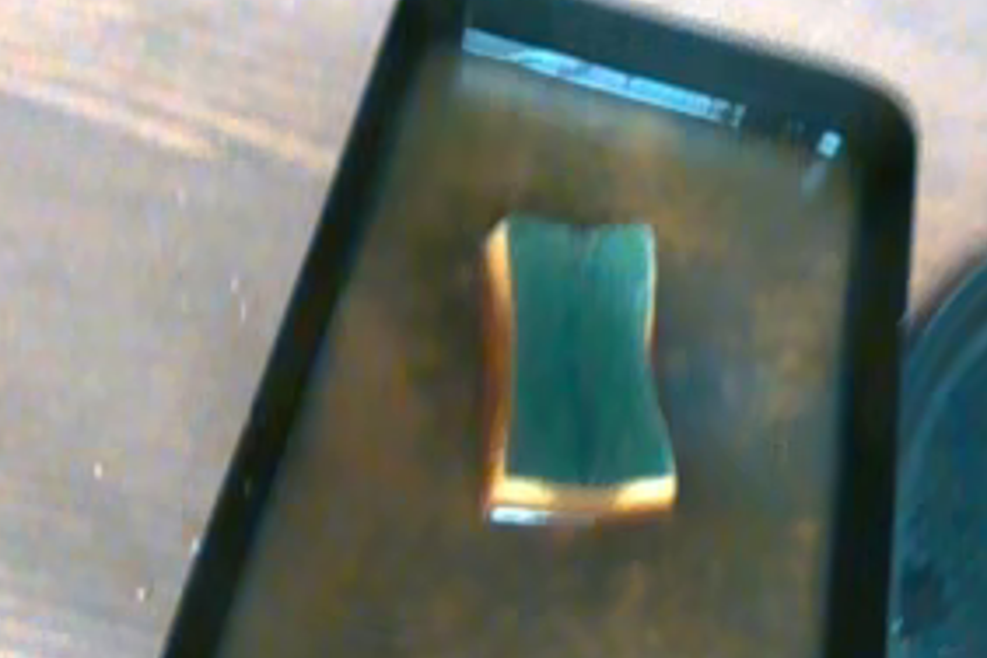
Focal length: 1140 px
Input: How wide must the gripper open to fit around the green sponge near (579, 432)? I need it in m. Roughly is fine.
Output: ~0.05 m
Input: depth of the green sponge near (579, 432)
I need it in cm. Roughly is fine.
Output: ~33 cm
